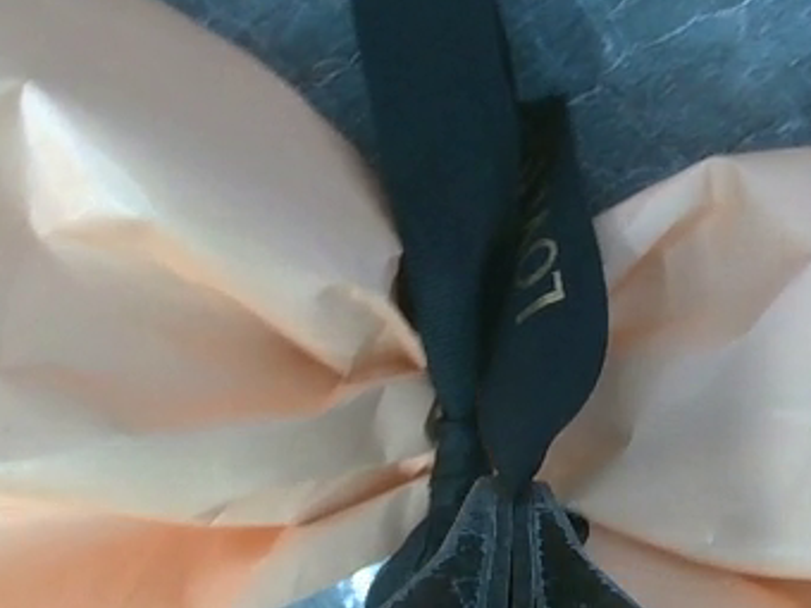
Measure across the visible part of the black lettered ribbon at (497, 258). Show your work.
Actual size ≈ 3.2 cm
Endpoints: (404, 261), (597, 255)
Size in the image = √((597 − 404)² + (261 − 255)²) = 193 px
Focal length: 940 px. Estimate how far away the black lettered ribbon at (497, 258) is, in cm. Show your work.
Distance = focal length × actual size / size in the image = 940 × 3.2 / 193 = 15.6 cm
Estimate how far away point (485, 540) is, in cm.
11.4
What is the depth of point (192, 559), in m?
0.162
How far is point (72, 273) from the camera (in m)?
0.135
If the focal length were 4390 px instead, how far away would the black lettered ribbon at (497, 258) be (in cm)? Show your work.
Distance = focal length × actual size / size in the image = 4390 × 3.2 / 193 = 72.8 cm
